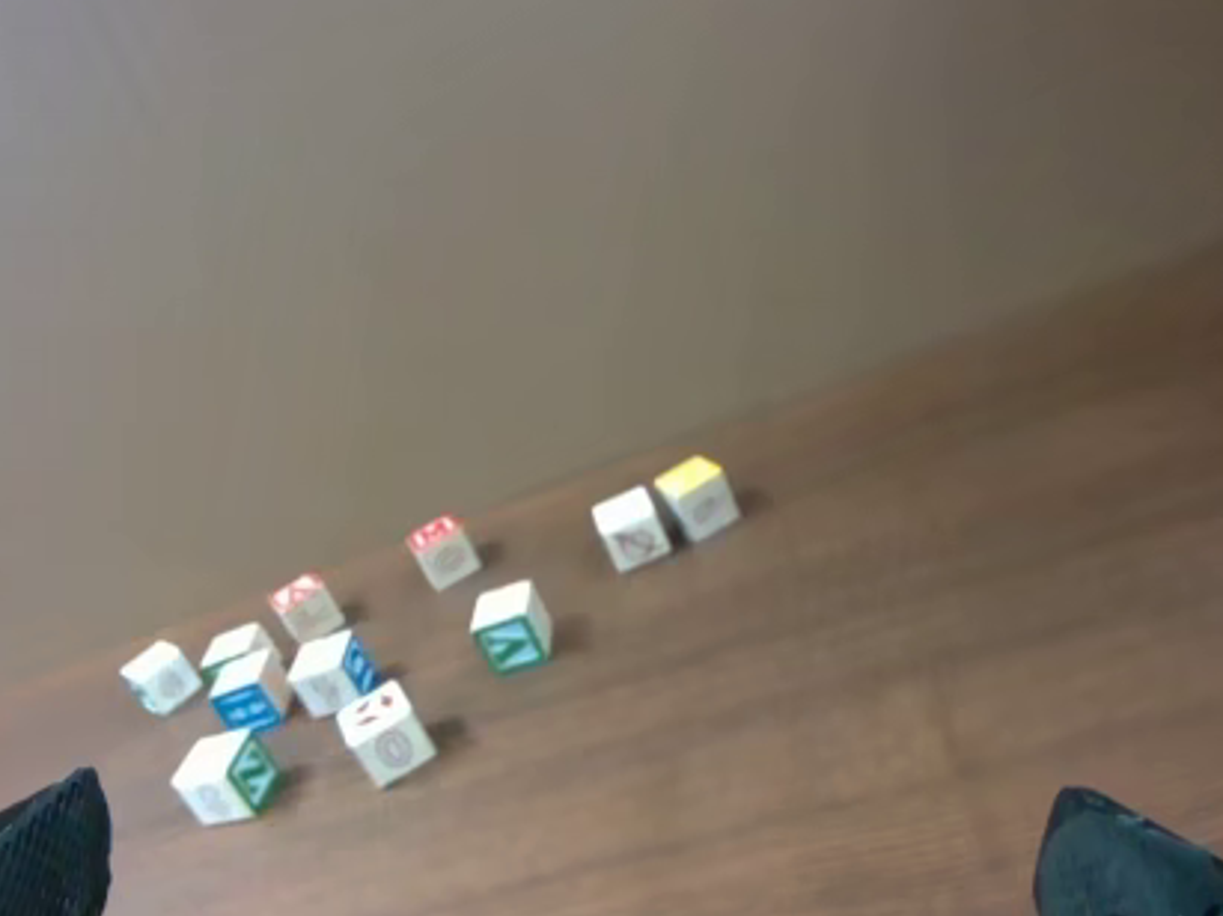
(1) How wide is the green-faced cube at <507, 617> where the fingers would close on it? [cm]
Solution: 3.6 cm
